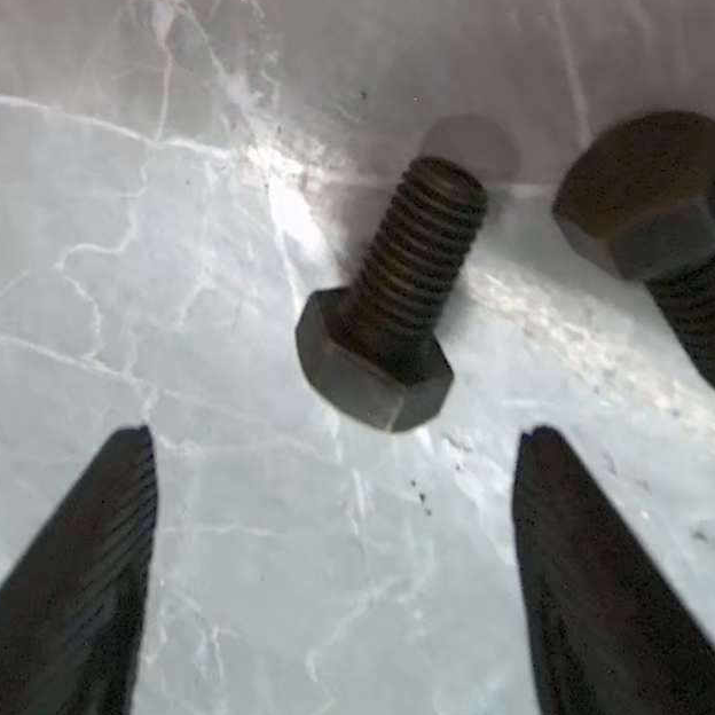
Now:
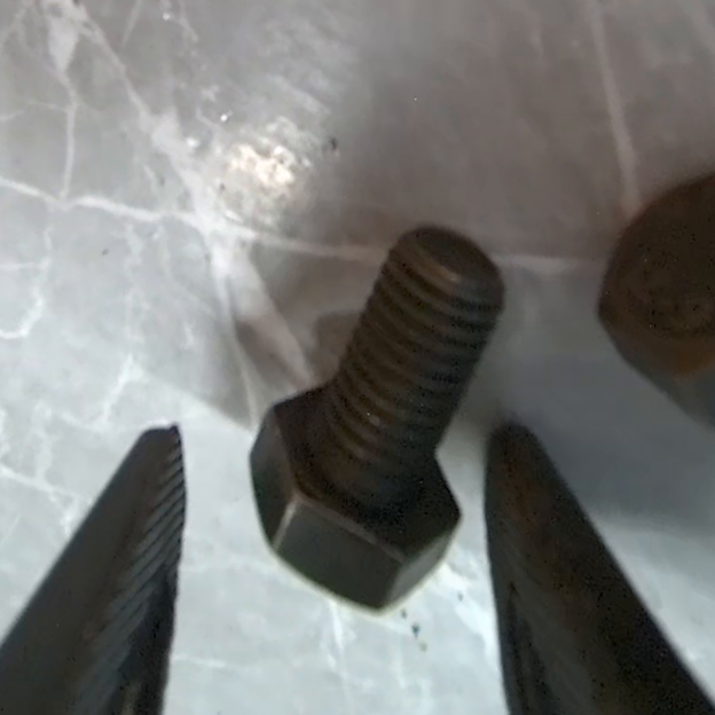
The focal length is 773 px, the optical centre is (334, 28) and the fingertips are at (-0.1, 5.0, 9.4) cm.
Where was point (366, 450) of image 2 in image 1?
[383, 316]
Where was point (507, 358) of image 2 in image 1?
[493, 262]
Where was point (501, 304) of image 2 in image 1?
[485, 209]
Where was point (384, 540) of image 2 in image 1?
[396, 378]
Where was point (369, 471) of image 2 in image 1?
[386, 332]
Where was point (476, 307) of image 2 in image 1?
[466, 209]
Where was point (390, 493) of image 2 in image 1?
[401, 348]
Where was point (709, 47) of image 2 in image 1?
[638, 22]
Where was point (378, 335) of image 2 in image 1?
[394, 231]
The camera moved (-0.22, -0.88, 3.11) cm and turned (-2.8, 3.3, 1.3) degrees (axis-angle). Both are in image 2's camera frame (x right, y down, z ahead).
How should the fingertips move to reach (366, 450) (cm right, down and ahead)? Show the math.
Same point in image 1: (383, 316)
Lens distortion: small
Corrected for the turn = (383, 316) rotated by (2.8, -3.3, -1.3) degrees = (344, 272)
Shift in y = 272 - 450 = -178 px
Pixels from centre = 272 - 28 = 244 px
Depth = (focal length * move down - pixels from centre * move ahead) / shift = (773 * (-0.88) - 244 * 3.11) / (-178) = (-680.24 - 758.84) / (-178) = -1439.08 / (-178) = 8.1 cm
Right of the camera ≈ 0.3 cm
Down from the camera ≈ 4.1 cm
From the fingertips = (right, down, depth) - fingertips = (0.3, 4.1, 8.1) - (-0.1, 5.0, 9.4) = (0.4, -0.9, -1.3) cm
Between the fingers? maybe
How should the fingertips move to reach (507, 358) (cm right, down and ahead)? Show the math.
Same point in image 1: (493, 262)
Lens distortion: small
Corrected for the turn = (493, 262) rotated by (2.8, -3.3, -1.3) degrees = (450, 216)
Shift in y = 216 - 358 = -142 px
Pixels from centre = 216 - 28 = 188 px
Depth = (focal length * move down - pixels from centre * move ahead) / shift = (773 * (-0.88) - 188 * 3.11) / (-142) = (-680.24 - 584.68) / (-142) = -1264.92 / (-142) = 8.9 cm
Right of the camera ≈ 2.0 cm
Down from the camera ≈ 3.6 cm
From the fingertips = (right, down, depth) - fingertips = (2.0, 3.6, 8.9) - (-0.1, 5.0, 9.4) = (2.1, -1.4, -0.5) cm
Between the fingers? maybe
